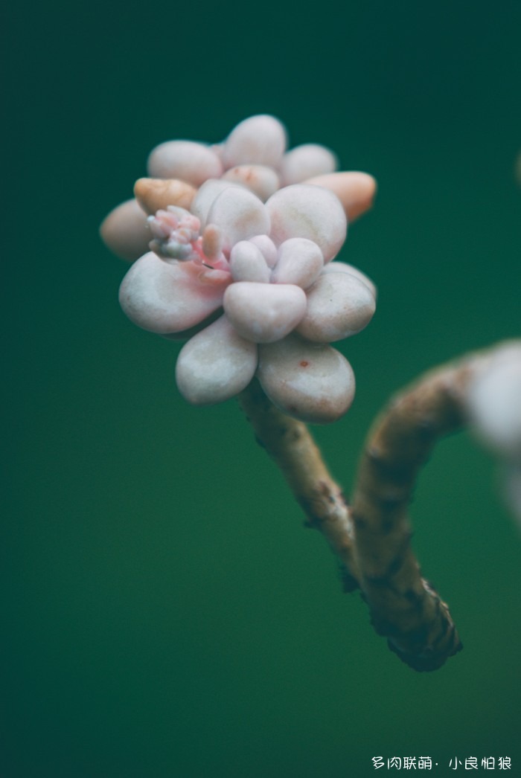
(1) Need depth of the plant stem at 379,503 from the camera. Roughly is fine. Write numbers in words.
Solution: Fifteen centimetres.
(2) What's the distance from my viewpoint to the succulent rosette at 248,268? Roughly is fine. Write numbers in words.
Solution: Fifteen centimetres.
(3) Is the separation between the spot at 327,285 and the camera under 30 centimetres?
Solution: Yes.
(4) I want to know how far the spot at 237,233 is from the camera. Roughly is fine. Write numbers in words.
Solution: Fifteen centimetres.
